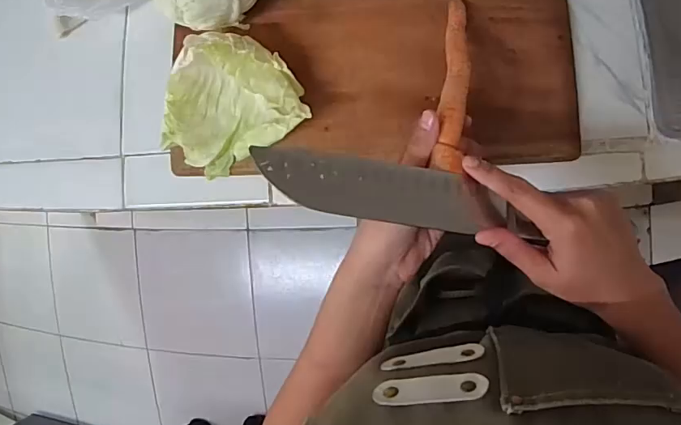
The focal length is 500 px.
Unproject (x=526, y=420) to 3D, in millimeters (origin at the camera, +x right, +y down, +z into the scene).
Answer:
(91, 112, 229)

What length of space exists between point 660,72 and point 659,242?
108.7cm

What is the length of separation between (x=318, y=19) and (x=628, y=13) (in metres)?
0.34

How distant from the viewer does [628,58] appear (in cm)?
44.3

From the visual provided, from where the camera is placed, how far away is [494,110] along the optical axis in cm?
44.2

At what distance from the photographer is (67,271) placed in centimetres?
156.7

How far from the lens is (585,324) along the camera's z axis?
41.9 centimetres

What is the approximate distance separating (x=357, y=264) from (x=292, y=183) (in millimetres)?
91

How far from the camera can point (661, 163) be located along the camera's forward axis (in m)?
0.45

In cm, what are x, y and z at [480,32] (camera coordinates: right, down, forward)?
(13.5, -17.4, 44.5)

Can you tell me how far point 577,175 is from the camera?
0.46 m

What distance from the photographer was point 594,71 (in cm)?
44.9

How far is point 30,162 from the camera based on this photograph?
57.5 centimetres

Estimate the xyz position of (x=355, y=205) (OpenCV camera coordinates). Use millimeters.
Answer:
(10, -4, 311)

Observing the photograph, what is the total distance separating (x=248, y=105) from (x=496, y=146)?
0.24 m

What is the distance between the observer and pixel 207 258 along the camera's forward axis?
4.909 ft
